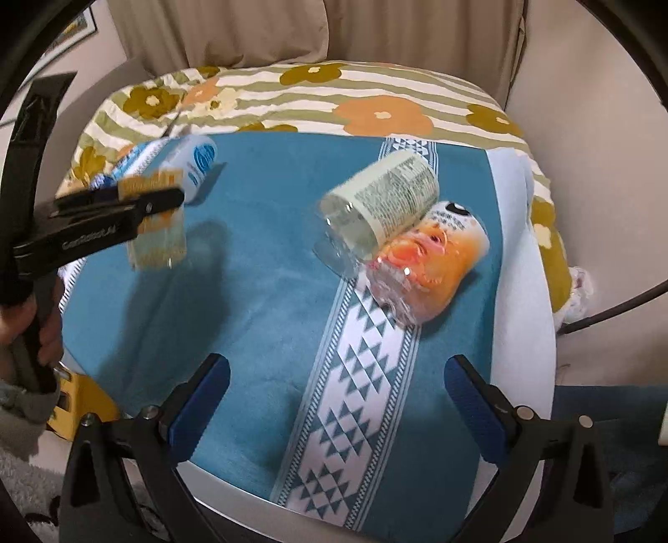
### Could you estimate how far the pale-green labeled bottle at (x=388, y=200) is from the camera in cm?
17.3 centimeters

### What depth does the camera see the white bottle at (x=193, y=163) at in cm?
23.8 centimeters

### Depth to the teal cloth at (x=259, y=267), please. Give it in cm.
22.4 centimeters

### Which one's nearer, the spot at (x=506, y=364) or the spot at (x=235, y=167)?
The spot at (x=506, y=364)

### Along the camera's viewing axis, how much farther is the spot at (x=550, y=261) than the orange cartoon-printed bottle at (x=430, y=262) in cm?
17.2 centimeters

